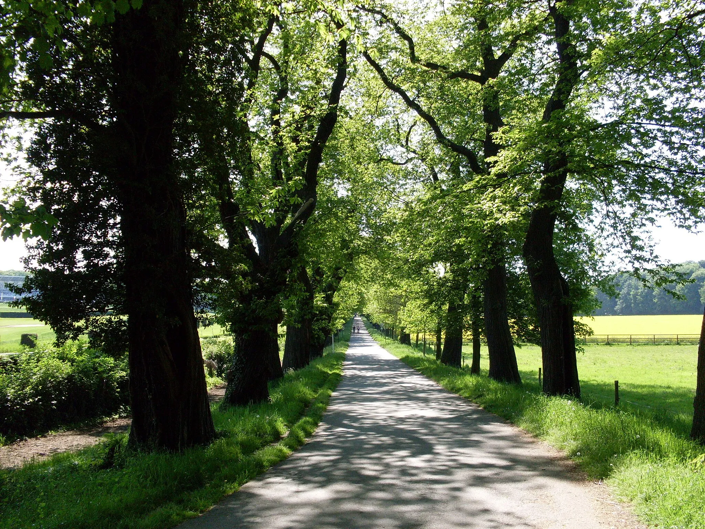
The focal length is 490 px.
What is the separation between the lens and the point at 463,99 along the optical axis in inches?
604

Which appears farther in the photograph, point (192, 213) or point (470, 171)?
point (470, 171)

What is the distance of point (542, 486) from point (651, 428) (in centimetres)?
256

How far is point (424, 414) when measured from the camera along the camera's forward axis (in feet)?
36.6

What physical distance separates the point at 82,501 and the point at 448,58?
49.8 feet

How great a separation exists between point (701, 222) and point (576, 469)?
6381 millimetres

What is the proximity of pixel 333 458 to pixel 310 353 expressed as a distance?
23.8m

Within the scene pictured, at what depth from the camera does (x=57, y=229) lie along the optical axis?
20.5 ft

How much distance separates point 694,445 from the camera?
6.19m

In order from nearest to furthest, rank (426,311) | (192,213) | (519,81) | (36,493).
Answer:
(36,493)
(192,213)
(519,81)
(426,311)

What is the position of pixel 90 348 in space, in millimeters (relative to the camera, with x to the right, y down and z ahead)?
(-3745, 1199, 7004)

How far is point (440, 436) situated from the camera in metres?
8.57

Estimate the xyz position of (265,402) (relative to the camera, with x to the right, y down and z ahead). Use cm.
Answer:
(-211, 334, 1190)

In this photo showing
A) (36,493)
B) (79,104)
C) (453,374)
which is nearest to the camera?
(36,493)

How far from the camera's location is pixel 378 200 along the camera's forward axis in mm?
24281

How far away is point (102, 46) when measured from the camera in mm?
6488

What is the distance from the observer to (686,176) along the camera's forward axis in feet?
29.9

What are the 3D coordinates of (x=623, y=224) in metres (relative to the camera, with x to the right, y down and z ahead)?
(6.10, -0.91, 11.01)

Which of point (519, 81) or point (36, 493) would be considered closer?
point (36, 493)

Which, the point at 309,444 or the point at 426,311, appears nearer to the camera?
the point at 309,444

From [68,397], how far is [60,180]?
30.8 feet

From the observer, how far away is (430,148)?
758 inches

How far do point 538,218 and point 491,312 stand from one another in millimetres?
4768
